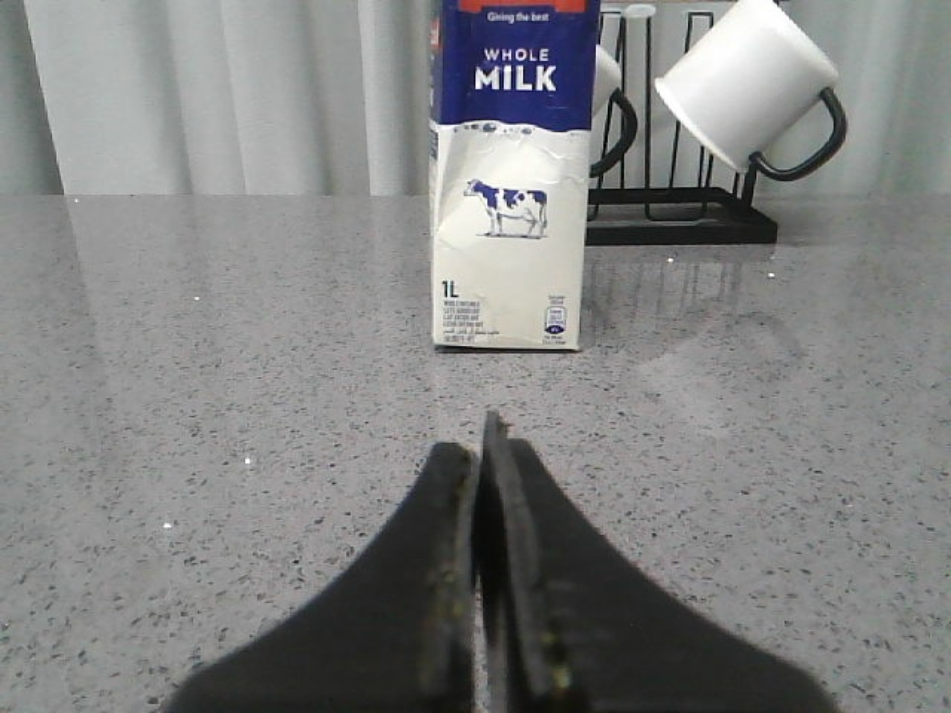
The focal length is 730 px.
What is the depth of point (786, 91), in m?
0.475
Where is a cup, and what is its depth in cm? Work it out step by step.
Pixel: (754, 73)
Endpoints: (703, 36), (824, 163)
Apparent span = √((824 - 703)² + (163 - 36)²) = 175 px
Physical span ≈ 11.7 cm
Depth = focal length · physical span / apparent span = 730 · 11.7 / 175 = 48.8 cm
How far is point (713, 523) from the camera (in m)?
0.245
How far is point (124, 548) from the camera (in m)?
0.237
